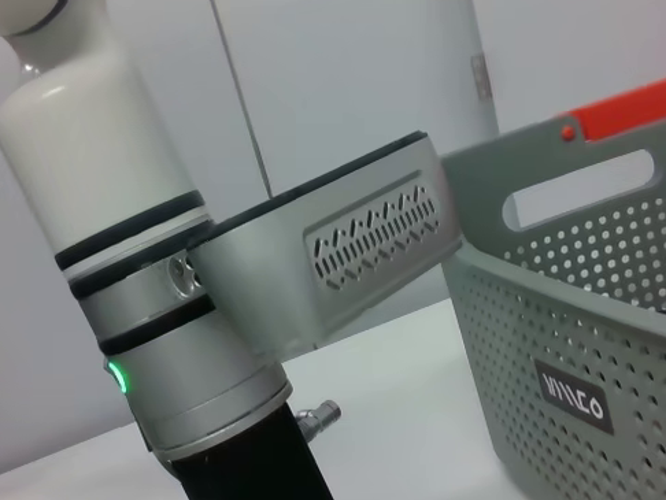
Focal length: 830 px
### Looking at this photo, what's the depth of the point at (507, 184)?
542 mm

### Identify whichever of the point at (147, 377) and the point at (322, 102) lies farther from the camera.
The point at (322, 102)

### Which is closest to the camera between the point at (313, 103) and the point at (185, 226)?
The point at (185, 226)

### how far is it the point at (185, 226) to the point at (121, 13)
519 mm

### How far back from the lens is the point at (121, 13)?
791 mm

